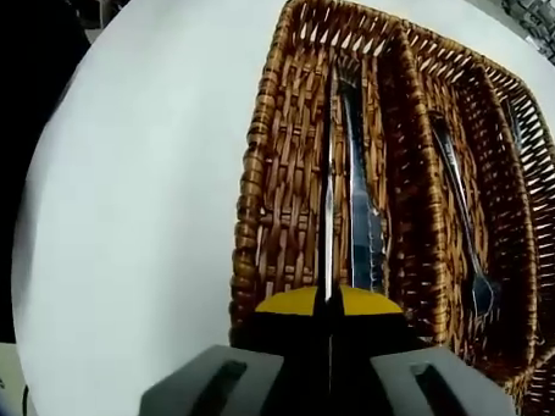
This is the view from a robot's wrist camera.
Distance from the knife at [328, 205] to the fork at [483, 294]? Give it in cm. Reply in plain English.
approx 12.5 centimetres
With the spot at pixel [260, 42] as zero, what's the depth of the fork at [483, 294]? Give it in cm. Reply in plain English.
Around -5.5 centimetres, I think.
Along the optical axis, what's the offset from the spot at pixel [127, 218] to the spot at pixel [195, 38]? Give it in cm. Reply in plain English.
Roughly 3.9 centimetres.
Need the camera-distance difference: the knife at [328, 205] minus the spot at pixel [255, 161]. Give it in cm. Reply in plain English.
4.1 centimetres.
